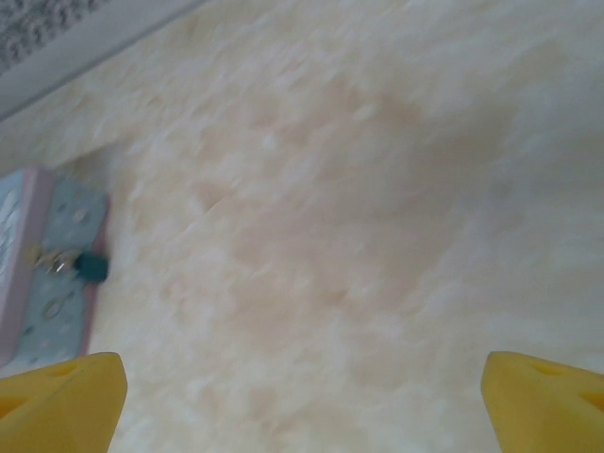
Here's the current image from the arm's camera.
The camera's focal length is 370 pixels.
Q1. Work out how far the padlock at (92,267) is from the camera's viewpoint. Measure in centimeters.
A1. About 33.9 centimeters from the camera.

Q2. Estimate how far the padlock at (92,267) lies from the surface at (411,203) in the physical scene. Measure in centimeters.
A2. It comes to 28.8 centimeters.

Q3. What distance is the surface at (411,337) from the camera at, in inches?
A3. Estimated at 7.9 inches.

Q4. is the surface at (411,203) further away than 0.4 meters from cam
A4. no

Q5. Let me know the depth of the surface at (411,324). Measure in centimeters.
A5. 20.4 centimeters.

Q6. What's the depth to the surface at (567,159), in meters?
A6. Somewhere near 0.191 meters.

